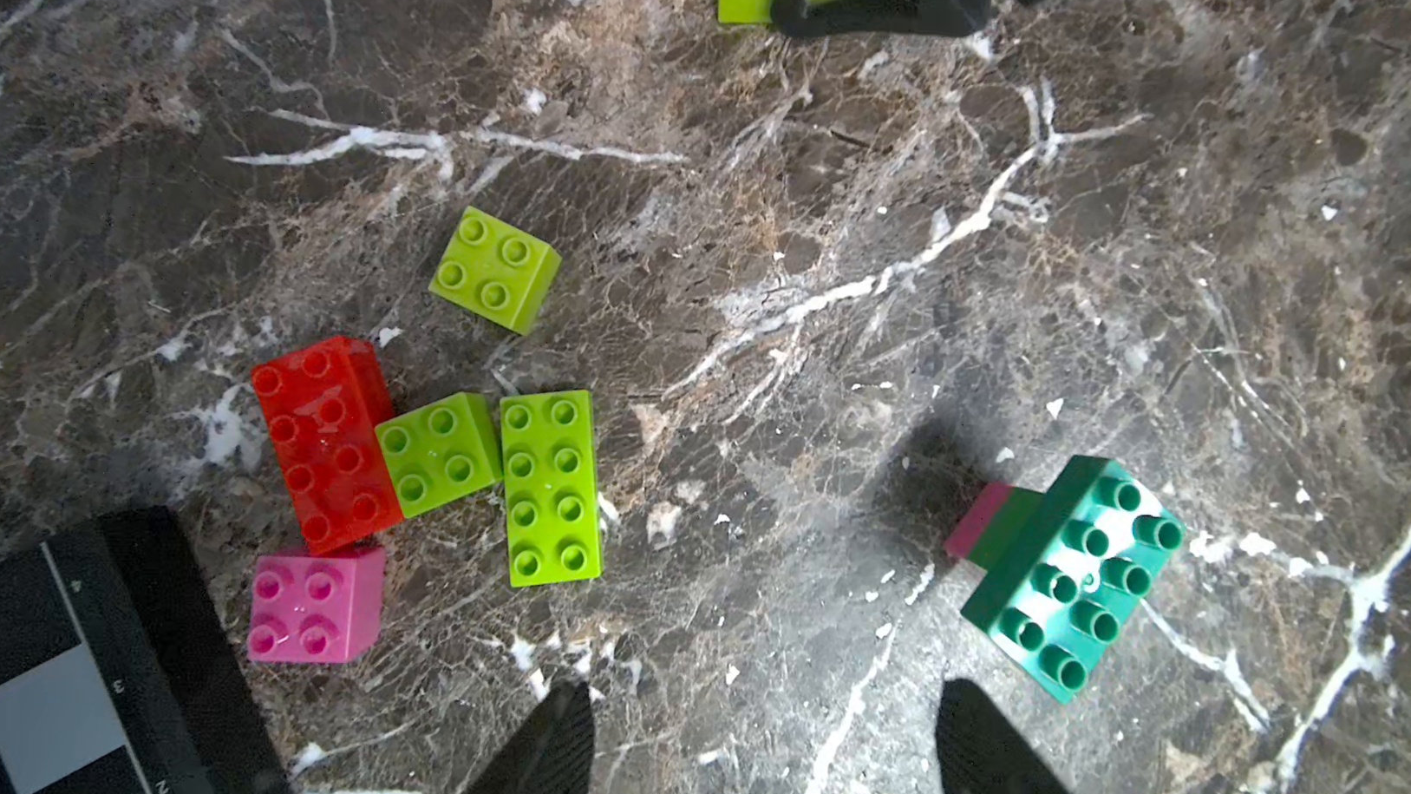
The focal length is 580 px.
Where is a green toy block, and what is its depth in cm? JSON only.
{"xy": [494, 272], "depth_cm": 20.5}
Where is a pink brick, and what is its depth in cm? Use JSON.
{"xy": [315, 620], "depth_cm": 19.1}
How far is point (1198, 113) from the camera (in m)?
0.25
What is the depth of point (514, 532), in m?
0.21
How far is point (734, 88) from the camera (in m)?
0.24
